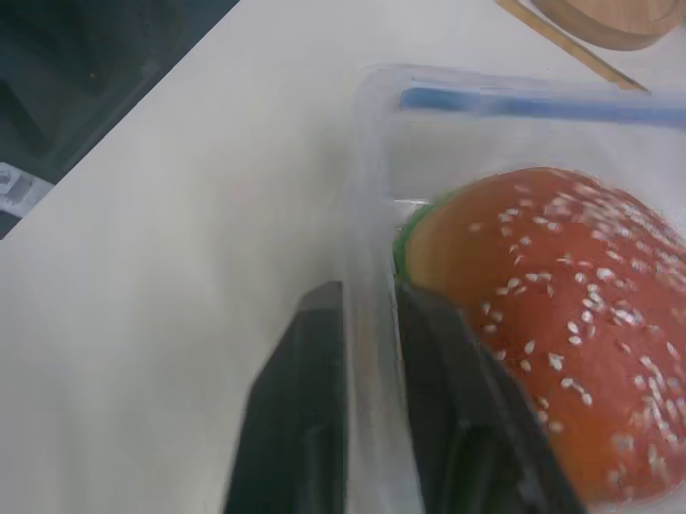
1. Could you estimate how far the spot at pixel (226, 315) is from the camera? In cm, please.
Approximately 15.5 cm.
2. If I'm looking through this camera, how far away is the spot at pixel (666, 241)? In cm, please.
Its depth is about 10.4 cm.
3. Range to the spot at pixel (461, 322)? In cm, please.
Roughly 7.5 cm from the viewpoint.
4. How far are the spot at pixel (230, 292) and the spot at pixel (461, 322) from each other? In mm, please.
Roughly 104 mm.
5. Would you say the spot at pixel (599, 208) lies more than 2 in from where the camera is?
yes
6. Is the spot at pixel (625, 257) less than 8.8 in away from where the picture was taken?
yes
